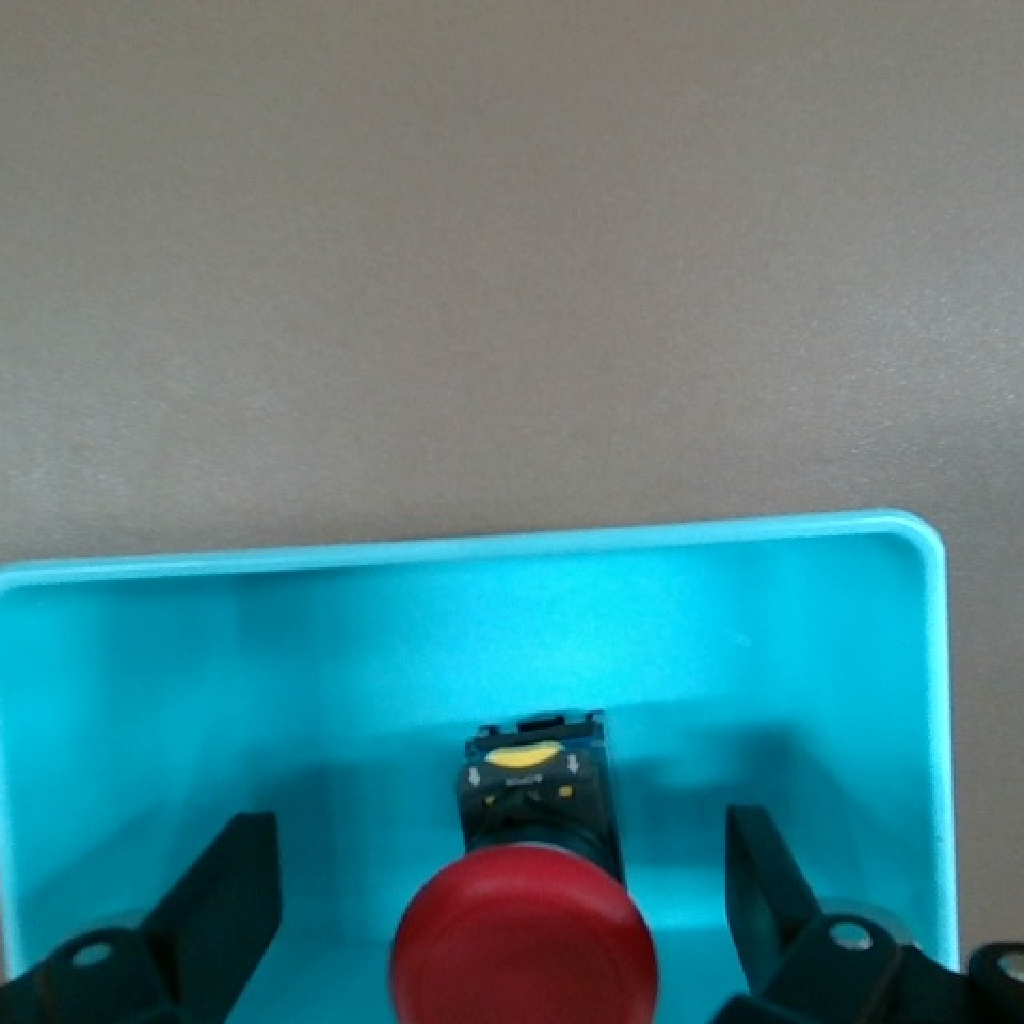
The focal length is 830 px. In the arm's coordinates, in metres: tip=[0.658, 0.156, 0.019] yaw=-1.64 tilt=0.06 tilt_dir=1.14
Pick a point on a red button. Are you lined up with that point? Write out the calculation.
Red button: pixel (525, 969)
Where the gripper would land: (505, 833)
Error right in the image: about 0.009 m
Error up in the image: about 0.004 m
Image right, in the arm's axes = (cos(yaw), sin(yaw)) = (cos(-1.64), sin(-1.64)) = (-0.069, -0.998)
Image up, in the arm's axes = (-sin(yaw), cos(yaw)) = (0.998, -0.069)
Move = error right * image right + error up * image up = 0.009 * (-0.069, -0.998) + 0.004 * (0.998, -0.069) = (0.003, -0.009) m
Target = tip + move = (0.658, 0.156) + (0.003, -0.009) = (0.661, 0.147) m
Distance to move = sqrt(0.003^2 + (-0.009)^2) = 0.009 m
Lined up (within 0.02 m)? 0.009 < 0.02, so yes
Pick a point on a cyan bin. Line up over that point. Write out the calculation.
Cyan bin: pixel (444, 641)
Where the gripper would land: (505, 833)
Error right in the image: about -0.016 m
Error up in the image: about 0.033 m
Image right, in the arm's axes = (cos(yaw), sin(yaw)) = (cos(-1.64), sin(-1.64)) = (-0.069, -0.998)
Image up, in the arm's axes = (-sin(yaw), cos(yaw)) = (0.998, -0.069)
Move = error right * image right + error up * image up = -0.016 * (-0.069, -0.998) + 0.033 * (0.998, -0.069) = (0.034, 0.014) m
Target = tip + move = (0.658, 0.156) + (0.034, 0.014) = (0.692, 0.170) m
Distance to move = sqrt(0.034^2 + 0.014^2) = 0.037 m
Already lined up (within 0.02 m)? 0.037 >= 0.02, so no
